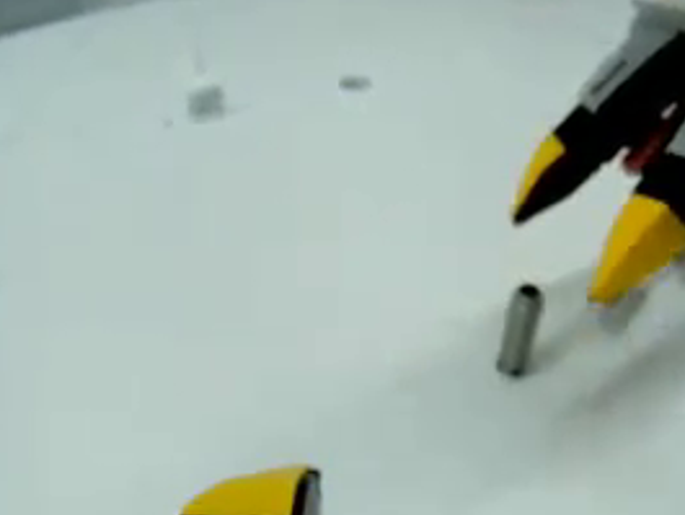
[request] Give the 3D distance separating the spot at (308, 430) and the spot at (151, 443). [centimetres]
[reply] About 8 cm apart.
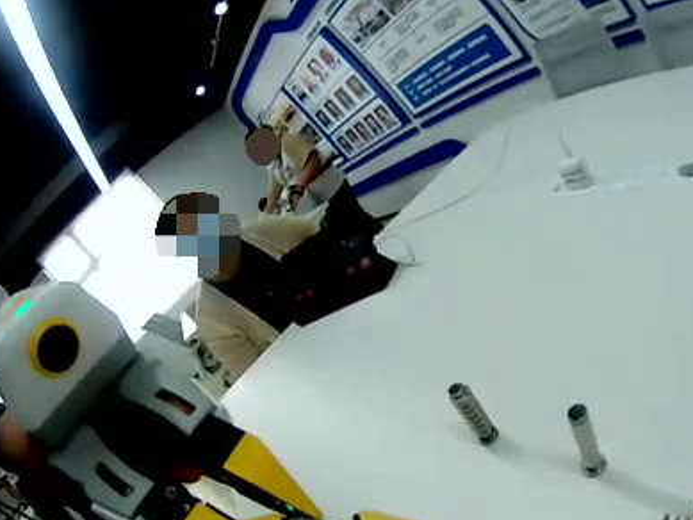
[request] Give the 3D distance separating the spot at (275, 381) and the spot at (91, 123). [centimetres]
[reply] About 397 cm apart.
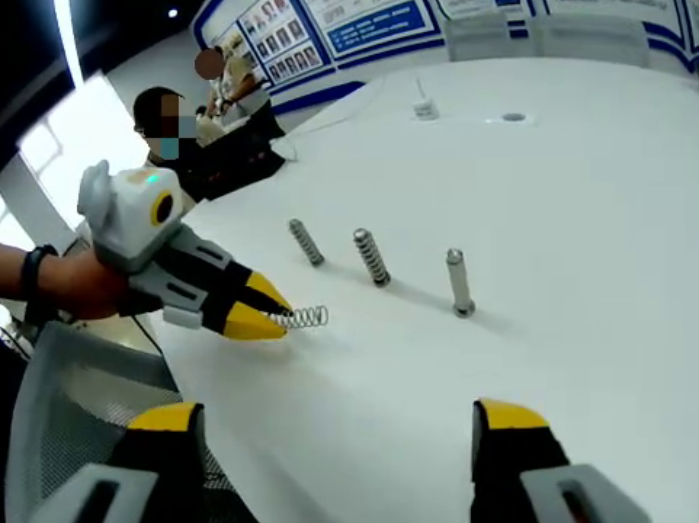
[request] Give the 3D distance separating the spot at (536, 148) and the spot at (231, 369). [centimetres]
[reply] About 45 cm apart.
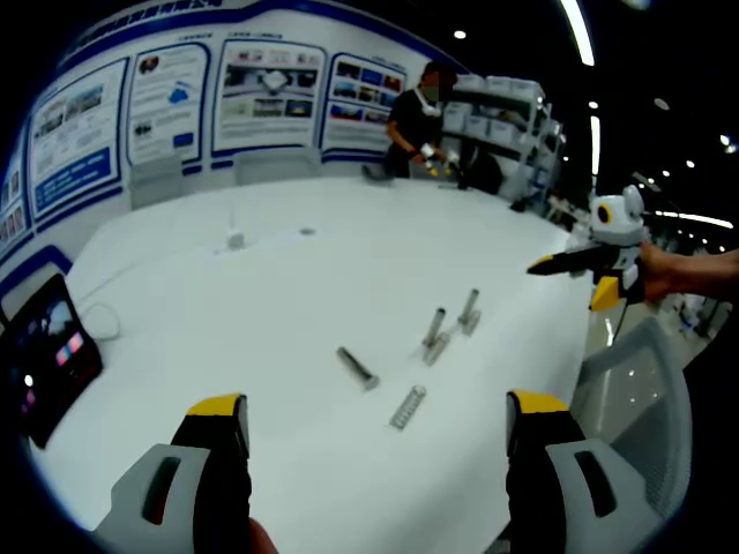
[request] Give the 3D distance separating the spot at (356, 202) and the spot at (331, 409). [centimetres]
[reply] About 70 cm apart.
